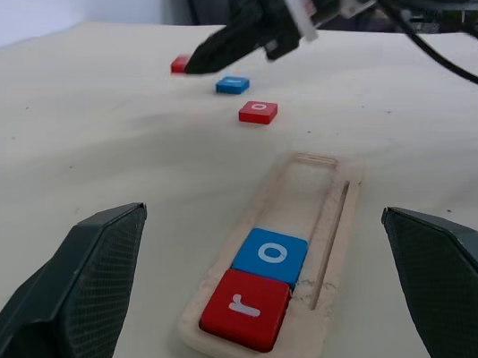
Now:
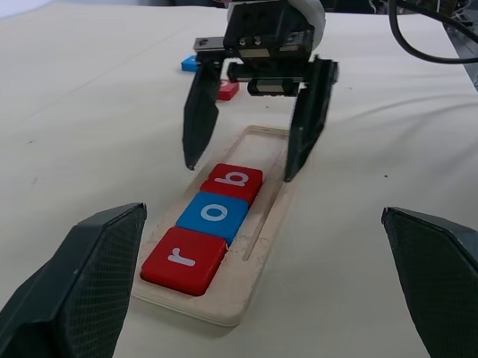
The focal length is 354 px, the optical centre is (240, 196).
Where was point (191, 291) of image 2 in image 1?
[257, 346]
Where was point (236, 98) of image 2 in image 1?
[275, 122]
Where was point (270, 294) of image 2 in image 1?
[338, 346]
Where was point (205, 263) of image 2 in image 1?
[270, 313]
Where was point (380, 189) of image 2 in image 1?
hidden
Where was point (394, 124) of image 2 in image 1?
[444, 153]
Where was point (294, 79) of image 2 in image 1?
moved
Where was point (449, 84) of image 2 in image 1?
out of view
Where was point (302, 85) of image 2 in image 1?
moved
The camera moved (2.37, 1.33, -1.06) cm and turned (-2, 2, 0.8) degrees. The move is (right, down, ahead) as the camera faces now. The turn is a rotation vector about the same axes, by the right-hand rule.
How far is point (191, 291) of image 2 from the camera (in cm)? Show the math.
Match in image 1: (257, 346)
Lens distortion: small
Without the rotation = (257, 346) rotated by (2, -2, -0.8) degrees = (246, 331)
Disparity in x = 246 − 191 = 55 px
Pixels from centre = 246 − 240 = 6 px
Depth = (focal length × move right − pixels from centre × move ahead) / disparity = (354 × 2.37 − 6 × (-1.06)) / 55 = (838.98 − (-6.36)) / 55 = 845.34 / 55 = 15.4 cm
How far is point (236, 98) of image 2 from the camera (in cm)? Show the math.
Match in image 1: (275, 122)
Lens distortion: small
Without the rotation = (275, 122) rotated by (2, -2, -0.8) degrees = (262, 109)
Disparity in x = 262 − 236 = 26 px
Pixels from centre = 262 − 240 = 22 px
Depth = (focal length × move right − pixels from centre × move ahead) / disparity = (354 × 2.37 − 22 × (-1.06)) / 26 = (838.98 − (-23.32)) / 26 = 862.3 / 26 = 33.2 cm
